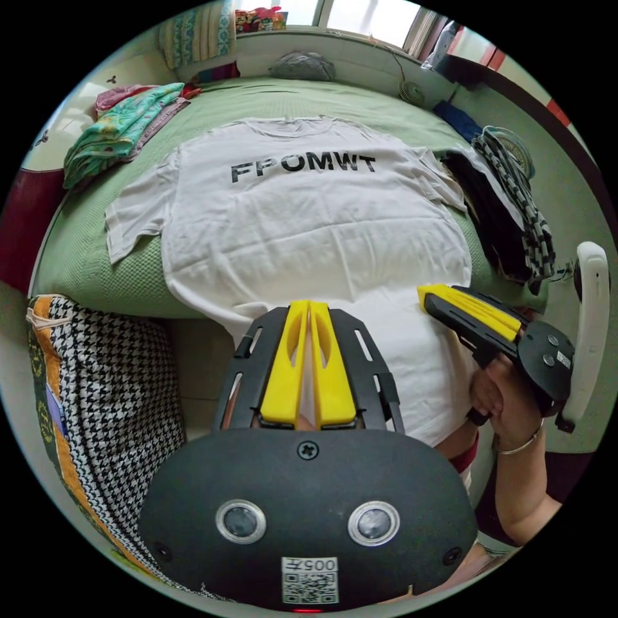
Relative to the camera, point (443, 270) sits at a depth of two hundred ninety-five millimetres.
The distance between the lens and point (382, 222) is two hundred eighty-two millimetres.
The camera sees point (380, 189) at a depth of three hundred four millimetres.
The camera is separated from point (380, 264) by two hundred eighty-four millimetres.
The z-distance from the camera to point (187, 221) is two hundred forty-three millimetres.
